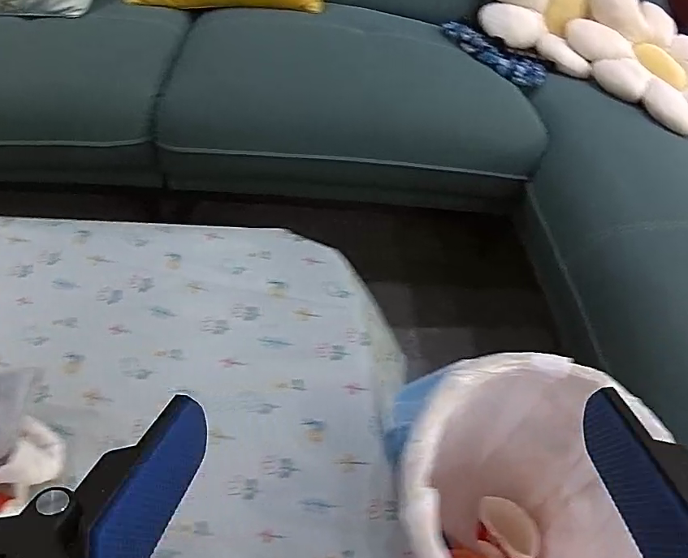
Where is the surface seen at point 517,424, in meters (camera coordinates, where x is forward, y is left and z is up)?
(0.450, -0.165, -0.143)

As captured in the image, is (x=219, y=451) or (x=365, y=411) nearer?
(x=219, y=451)

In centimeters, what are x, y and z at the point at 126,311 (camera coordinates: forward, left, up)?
(38.9, 18.2, -2.9)

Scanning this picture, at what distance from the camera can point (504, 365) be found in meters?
0.387

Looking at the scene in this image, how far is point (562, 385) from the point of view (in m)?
0.408

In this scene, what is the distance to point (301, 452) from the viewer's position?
1.119 ft

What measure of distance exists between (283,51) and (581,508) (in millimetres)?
827

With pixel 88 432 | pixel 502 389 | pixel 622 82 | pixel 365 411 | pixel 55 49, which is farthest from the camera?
pixel 622 82

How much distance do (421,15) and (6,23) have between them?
0.971 metres

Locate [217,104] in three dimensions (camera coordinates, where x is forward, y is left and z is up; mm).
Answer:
(742, 205, 274)

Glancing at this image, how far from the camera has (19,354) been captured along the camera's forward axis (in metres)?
0.339

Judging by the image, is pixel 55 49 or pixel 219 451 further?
pixel 55 49

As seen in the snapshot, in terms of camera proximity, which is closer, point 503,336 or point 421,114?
point 421,114

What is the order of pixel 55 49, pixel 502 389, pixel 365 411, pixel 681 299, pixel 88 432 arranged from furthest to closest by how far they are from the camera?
pixel 55 49 > pixel 681 299 > pixel 502 389 > pixel 365 411 > pixel 88 432

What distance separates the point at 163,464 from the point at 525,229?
895mm

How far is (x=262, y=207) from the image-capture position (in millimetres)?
1116

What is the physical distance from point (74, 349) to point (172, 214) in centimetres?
68.1

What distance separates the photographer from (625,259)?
65.1cm

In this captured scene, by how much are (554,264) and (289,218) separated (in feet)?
1.951

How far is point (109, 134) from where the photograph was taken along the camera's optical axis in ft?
2.380

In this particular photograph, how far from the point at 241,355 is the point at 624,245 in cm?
58.2

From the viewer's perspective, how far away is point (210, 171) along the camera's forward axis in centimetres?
79.7

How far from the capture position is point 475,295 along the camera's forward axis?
1.088 metres
